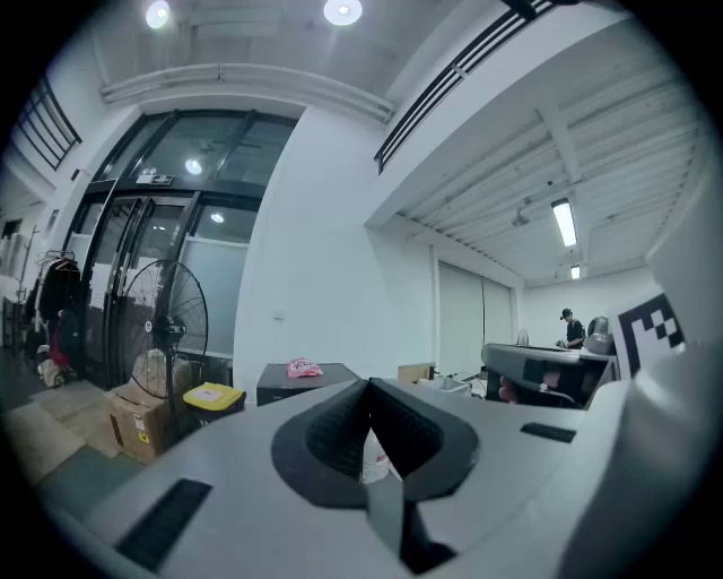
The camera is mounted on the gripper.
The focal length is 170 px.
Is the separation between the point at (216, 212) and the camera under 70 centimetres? No.
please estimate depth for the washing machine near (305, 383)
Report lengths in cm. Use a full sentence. From the lens, the washing machine near (305, 383) is about 84.8 centimetres away.
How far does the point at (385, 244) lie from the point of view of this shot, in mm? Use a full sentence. Seen from the camera, the point at (385, 244) lies at a depth of 2051 millimetres.
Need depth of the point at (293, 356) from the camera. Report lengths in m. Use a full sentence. The point at (293, 356) appears at a camera distance of 1.450 metres.
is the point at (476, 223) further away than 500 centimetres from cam No.
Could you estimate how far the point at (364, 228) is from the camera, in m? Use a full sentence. The point at (364, 228) appears at a camera distance of 1.956 metres.
